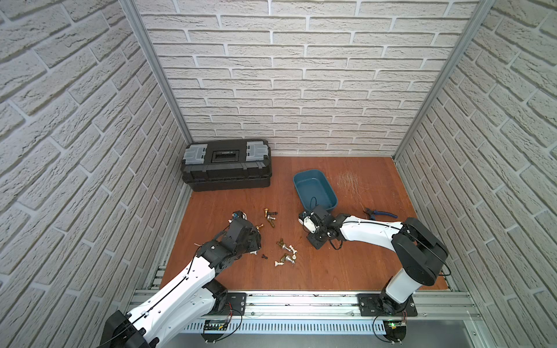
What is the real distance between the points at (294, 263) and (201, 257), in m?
0.412
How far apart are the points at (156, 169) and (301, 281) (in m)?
0.753
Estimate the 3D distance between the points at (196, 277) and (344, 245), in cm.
61.4
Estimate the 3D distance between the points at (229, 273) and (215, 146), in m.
0.576
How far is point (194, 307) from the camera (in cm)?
57.8
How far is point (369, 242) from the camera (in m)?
0.581
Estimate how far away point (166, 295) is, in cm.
45.9
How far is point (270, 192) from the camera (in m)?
1.070
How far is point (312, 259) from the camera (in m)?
0.865
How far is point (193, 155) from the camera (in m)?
0.975
